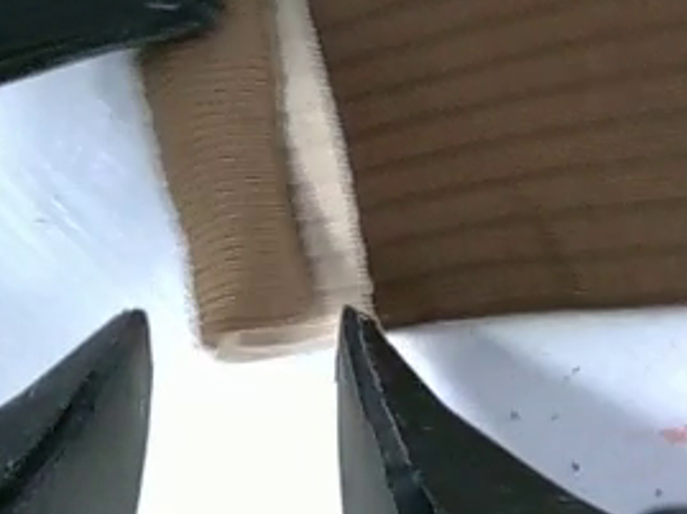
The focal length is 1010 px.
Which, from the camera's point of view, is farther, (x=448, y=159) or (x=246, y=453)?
(x=246, y=453)

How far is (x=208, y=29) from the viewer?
179 millimetres

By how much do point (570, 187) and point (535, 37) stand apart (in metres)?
0.025

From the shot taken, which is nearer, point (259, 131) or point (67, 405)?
point (67, 405)

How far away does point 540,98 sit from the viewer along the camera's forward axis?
0.165 m

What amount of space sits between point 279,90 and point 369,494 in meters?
0.096

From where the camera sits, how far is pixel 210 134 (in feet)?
0.592

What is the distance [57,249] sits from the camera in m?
0.219

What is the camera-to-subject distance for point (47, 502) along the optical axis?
90 millimetres

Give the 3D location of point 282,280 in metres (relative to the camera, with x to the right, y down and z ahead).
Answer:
(-0.011, 0.004, 0.179)

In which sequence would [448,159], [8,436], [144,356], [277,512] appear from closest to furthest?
[8,436], [144,356], [448,159], [277,512]

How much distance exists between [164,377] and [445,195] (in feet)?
0.246

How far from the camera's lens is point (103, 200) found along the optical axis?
0.212m

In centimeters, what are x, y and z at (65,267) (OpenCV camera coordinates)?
(-6.2, 0.2, 21.8)

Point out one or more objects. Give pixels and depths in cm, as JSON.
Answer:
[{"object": "sock", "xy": [537, 98], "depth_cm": 16.5}]

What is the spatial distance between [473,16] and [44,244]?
0.109m

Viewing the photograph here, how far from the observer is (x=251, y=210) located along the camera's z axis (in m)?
0.179

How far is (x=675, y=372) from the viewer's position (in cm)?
16.7
